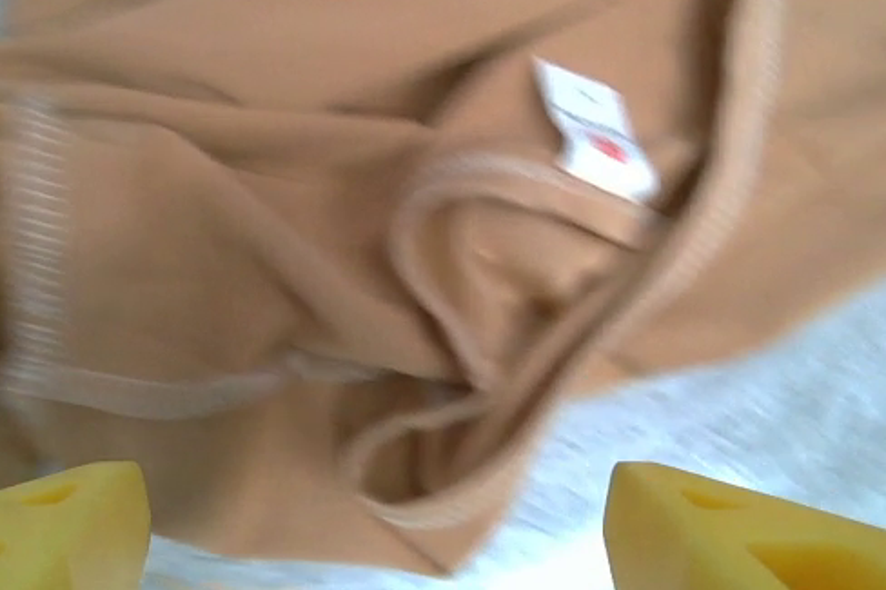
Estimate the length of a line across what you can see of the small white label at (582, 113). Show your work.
True span ≈ 3.6 cm
Endpoints: (560, 67), (622, 197)
Apparent span = √((622 - 560)² + (197 - 67)²) = 144 px
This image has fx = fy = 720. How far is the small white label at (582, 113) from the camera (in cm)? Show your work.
Depth = focal length × true span / apparent span = 720 × 3.6 / 144 = 18.0 cm
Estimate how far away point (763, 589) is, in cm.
6.1
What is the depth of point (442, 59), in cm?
17.6
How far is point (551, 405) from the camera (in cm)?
17.1
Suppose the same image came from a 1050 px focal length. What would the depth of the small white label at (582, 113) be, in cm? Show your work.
Depth = focal length × true span / apparent span = 1050 × 3.6 / 144 = 26.2 cm
